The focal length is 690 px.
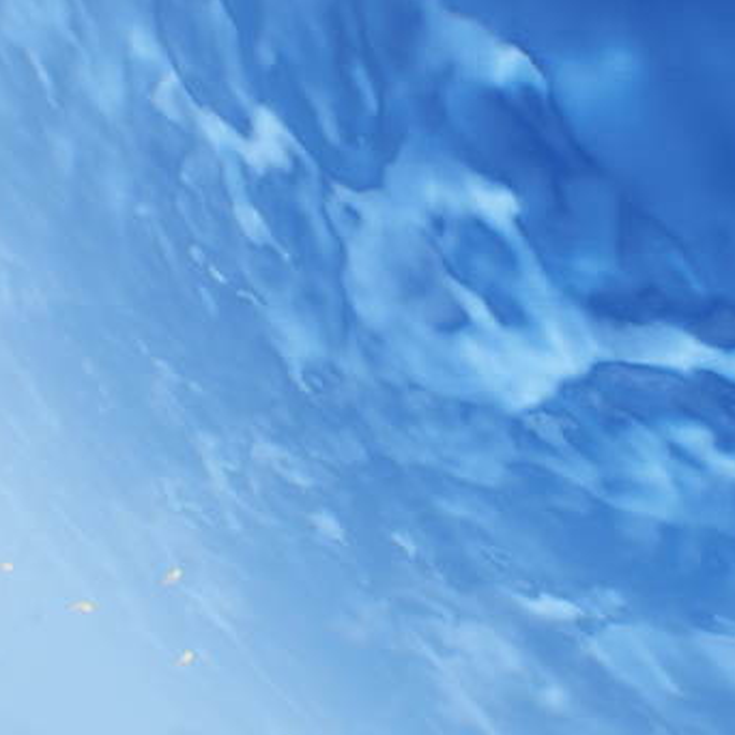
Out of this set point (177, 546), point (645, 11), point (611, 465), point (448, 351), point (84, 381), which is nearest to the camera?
point (645, 11)

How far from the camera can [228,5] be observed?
11.4m

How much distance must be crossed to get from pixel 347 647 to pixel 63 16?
21317 millimetres

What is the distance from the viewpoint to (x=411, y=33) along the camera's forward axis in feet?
31.3

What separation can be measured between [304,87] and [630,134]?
5.61 metres

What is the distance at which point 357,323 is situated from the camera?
14.2m

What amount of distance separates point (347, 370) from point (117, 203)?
732 centimetres

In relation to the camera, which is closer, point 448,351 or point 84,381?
point 448,351

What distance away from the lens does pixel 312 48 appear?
10791 millimetres

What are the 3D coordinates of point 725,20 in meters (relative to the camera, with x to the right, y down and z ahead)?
(3.94, -3.82, 7.01)

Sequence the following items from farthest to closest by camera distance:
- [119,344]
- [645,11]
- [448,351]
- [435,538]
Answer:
[119,344]
[435,538]
[448,351]
[645,11]

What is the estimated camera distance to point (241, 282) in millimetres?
15990

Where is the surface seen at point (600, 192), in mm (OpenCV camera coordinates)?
(3243, -2439, 9130)

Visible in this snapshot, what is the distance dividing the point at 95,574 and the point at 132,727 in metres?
44.7

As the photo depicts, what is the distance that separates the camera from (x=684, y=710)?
1501cm

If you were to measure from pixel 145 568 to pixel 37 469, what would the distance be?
800 centimetres

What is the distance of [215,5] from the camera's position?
454 inches

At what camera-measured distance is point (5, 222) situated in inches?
876

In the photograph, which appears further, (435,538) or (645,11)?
(435,538)

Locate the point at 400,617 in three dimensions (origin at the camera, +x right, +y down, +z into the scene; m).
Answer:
(1.09, 7.46, 21.25)

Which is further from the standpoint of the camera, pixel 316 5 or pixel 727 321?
pixel 316 5

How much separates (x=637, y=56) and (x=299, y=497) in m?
15.8

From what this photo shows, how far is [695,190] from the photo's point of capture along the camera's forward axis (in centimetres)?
830
